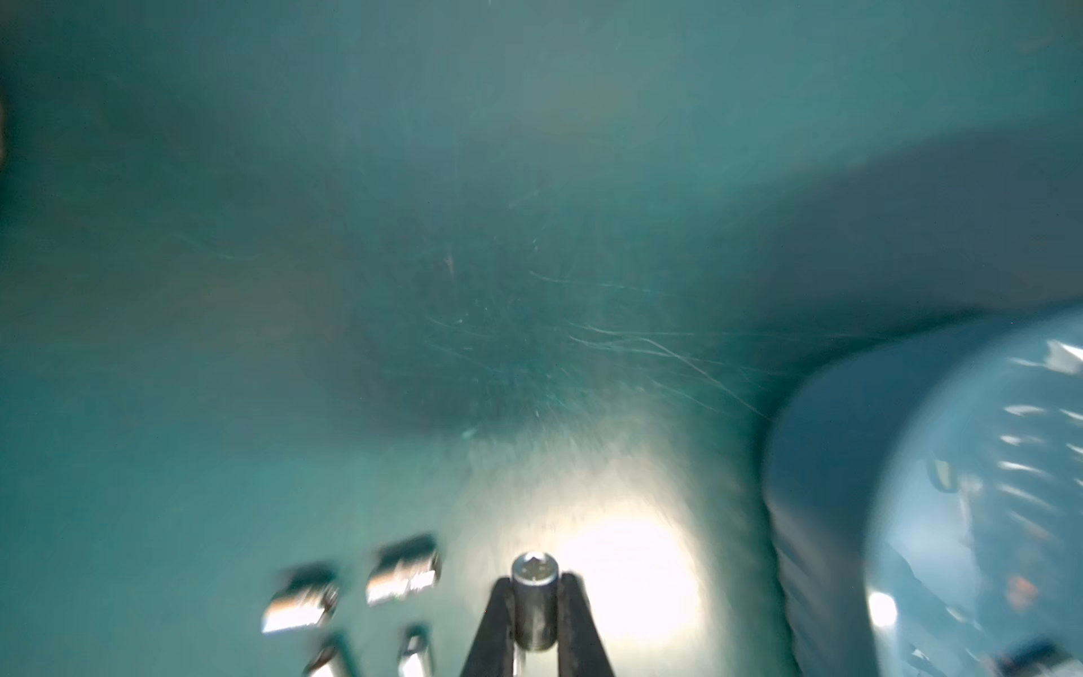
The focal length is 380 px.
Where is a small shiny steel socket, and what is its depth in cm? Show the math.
Location: (302, 607)
Opposite edges: (265, 611), (337, 601)
Size in the image = √((337 − 265)² + (611 − 601)²) = 73 px
Physical size ≈ 2.6 cm
Depth = focal length × physical size / size in the image = 380 × 2.6 / 73 = 13.5 cm
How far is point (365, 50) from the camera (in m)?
0.13
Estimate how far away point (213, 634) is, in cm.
15.0
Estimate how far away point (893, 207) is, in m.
0.14
